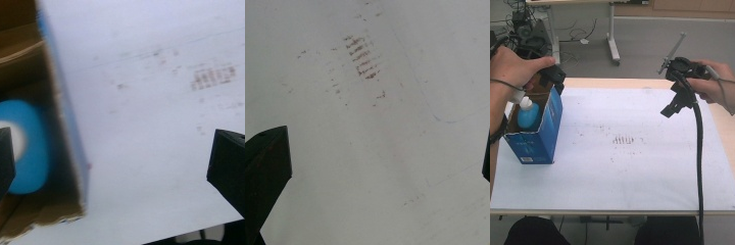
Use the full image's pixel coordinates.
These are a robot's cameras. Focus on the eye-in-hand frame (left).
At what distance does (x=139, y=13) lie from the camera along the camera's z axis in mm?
356

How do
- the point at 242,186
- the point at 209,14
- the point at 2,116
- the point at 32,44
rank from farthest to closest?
the point at 209,14
the point at 32,44
the point at 2,116
the point at 242,186

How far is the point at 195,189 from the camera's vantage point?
38.1 centimetres

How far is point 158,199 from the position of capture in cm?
37.2

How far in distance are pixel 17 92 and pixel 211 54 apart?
0.313m

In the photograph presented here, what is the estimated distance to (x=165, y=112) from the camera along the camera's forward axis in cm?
36.8

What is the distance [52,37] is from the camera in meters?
0.335

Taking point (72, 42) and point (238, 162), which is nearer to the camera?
point (238, 162)

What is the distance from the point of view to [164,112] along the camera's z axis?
0.368 meters

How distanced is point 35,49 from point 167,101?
23.9 cm

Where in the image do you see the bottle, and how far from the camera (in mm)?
(32, 157), 172 mm

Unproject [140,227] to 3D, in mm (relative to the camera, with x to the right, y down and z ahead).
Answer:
(28, 171, 369)

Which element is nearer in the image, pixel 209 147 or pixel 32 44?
pixel 32 44

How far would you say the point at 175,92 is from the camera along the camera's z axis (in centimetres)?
36.9

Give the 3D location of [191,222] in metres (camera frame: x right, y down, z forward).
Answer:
(0.111, 0.163, 0.383)

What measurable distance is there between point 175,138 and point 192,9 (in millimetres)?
205

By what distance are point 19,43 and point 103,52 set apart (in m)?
0.131

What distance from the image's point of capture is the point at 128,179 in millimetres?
362
